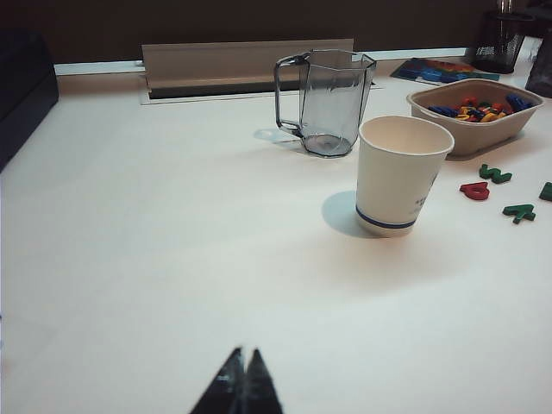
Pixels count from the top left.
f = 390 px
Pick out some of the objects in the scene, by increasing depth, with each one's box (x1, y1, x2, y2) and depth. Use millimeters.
white paper cup: [356, 116, 455, 237]; 285 mm
clear plastic pitcher: [274, 49, 376, 157]; 399 mm
red magnetic letter: [460, 182, 490, 200]; 406 mm
beige plastic tray: [406, 79, 544, 156]; 444 mm
black box: [0, 29, 59, 171]; 455 mm
colorful booklet: [391, 58, 499, 85]; 723 mm
black mesh pen holder: [468, 12, 535, 73]; 761 mm

